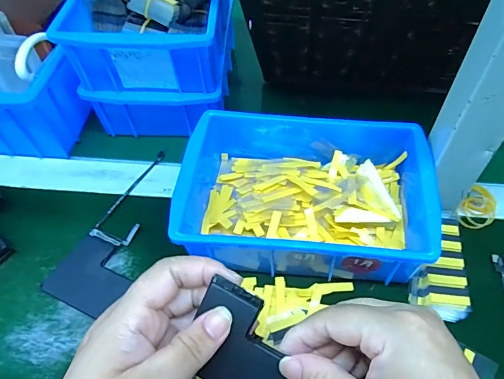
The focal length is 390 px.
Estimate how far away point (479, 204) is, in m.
0.374
